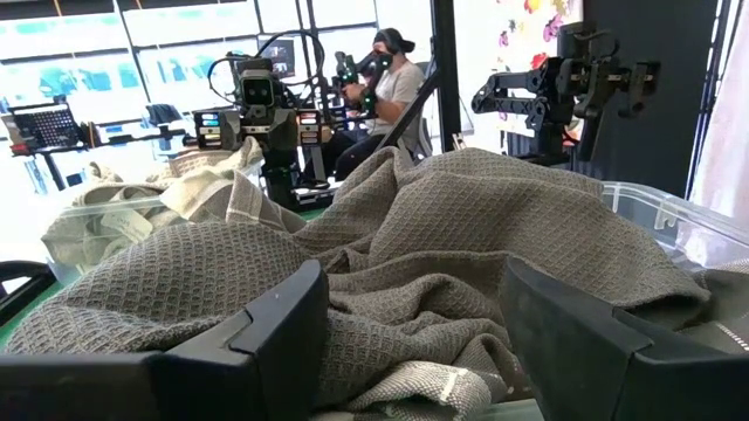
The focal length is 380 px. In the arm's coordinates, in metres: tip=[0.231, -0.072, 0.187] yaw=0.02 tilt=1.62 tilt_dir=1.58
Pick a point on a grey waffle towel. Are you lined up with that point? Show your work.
Grey waffle towel: pixel (419, 229)
Going straight down, the gripper lands at: (422, 375)
Gap right in the picture ≈ 0.012 m
Gap up in the picture ≈ 0.118 m
Picture right, in the arm's axes = (cos(yaw), sin(yaw)) = (cos(0.02), sin(0.02)) = (1.000, 0.020)
Picture up, in the arm's axes = (-sin(yaw), cos(yaw)) = (-0.020, 1.000)
Move = gap right · picture right + gap up · picture up = 0.012 · (1.000, 0.020) + 0.118 · (-0.020, 1.000) = (0.010, 0.118) m
Goal = tip + move = (0.231, -0.072) + (0.010, 0.118) = (0.241, 0.046) m
Distance to move = √(0.010² + 0.118²) = 0.118 m
Lined up (within 0.02 m)? 0.118 ≥ 0.02, so no
